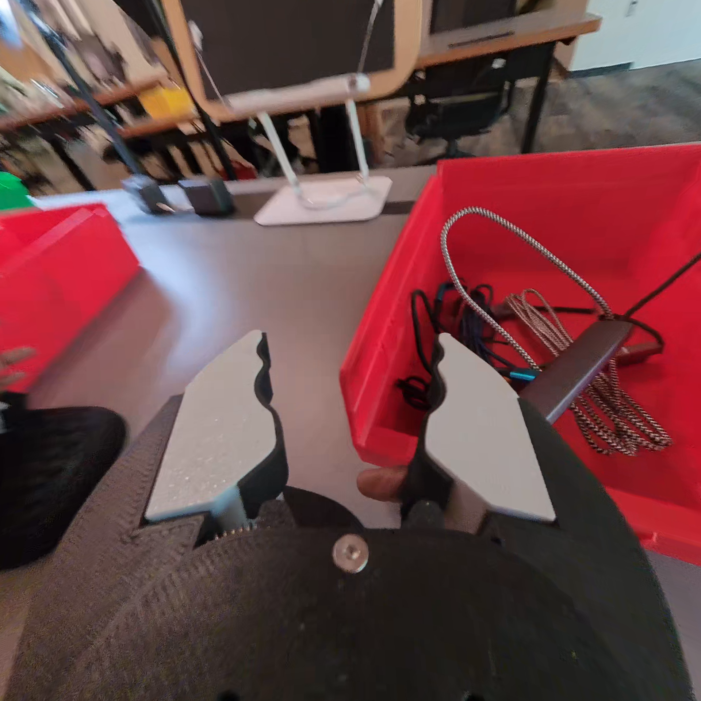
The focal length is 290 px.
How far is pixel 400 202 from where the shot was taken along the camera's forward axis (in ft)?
1.587

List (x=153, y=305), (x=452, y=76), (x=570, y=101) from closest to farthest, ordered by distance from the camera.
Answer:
(x=153, y=305), (x=452, y=76), (x=570, y=101)

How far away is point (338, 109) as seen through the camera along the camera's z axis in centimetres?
168.4

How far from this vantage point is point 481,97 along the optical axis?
155.2 centimetres

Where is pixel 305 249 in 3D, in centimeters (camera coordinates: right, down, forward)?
(-6.6, -14.9, 43.7)

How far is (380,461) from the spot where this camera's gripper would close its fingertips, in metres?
0.086

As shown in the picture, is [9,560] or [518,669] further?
[9,560]

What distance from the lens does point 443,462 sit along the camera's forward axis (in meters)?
0.070

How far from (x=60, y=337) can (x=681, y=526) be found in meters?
0.568

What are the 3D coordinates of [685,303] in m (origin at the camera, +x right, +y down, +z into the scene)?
(0.247, -0.035, 0.217)

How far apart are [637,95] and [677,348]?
396.7 centimetres

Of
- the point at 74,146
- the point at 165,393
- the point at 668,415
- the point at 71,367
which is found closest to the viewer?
the point at 668,415

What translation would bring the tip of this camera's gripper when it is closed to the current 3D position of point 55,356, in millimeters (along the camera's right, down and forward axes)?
(-364, 16, 218)

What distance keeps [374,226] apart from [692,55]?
490.6 centimetres

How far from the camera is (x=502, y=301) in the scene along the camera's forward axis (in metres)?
0.292

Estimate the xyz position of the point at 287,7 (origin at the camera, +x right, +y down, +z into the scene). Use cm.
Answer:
(-7.5, -40.9, 35.1)

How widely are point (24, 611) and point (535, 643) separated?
1.013 ft

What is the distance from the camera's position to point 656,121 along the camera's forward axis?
7.102 feet

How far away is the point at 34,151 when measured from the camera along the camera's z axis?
355.9cm

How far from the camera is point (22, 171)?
2954 mm

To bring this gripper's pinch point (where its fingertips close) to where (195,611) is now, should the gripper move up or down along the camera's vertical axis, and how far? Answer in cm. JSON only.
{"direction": "down", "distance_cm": 4.7}

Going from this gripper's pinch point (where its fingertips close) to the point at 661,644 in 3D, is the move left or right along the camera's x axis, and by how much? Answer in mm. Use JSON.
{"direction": "right", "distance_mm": 47}

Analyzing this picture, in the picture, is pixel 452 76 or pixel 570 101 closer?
pixel 452 76

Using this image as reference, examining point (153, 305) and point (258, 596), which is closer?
point (258, 596)

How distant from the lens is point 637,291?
0.894 ft

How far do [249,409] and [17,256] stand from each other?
0.666m

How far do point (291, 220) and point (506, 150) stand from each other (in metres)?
2.604
